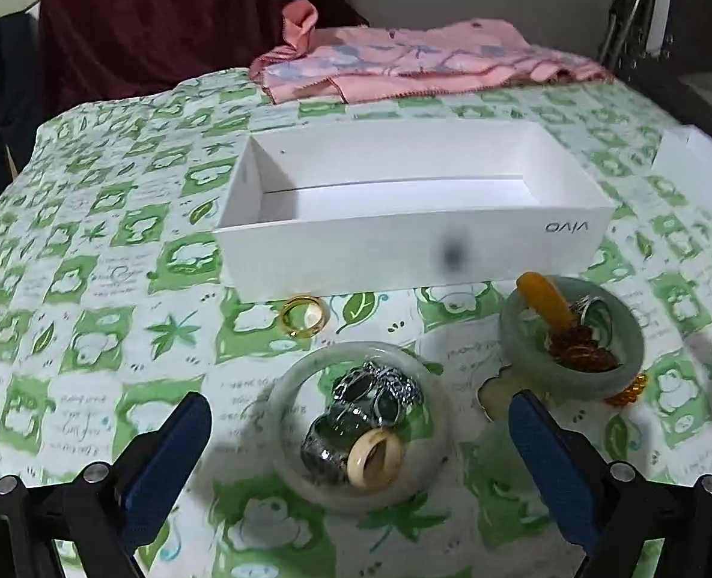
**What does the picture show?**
Bangles, rings and other jewelry lie in front of a white box on a green and white patterned cloth, with gripper fingers at the lower edges.

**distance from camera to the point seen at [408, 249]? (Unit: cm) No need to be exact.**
16 centimetres

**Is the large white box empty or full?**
It looks empty.

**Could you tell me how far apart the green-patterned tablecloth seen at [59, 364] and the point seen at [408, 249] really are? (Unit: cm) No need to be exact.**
19 centimetres

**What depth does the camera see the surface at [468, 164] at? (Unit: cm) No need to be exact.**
22 centimetres

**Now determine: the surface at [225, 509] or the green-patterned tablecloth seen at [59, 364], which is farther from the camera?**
the green-patterned tablecloth seen at [59, 364]

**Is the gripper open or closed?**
The gripper is open.

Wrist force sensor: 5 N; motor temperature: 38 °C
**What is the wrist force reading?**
The wrist force reading is 5 N.

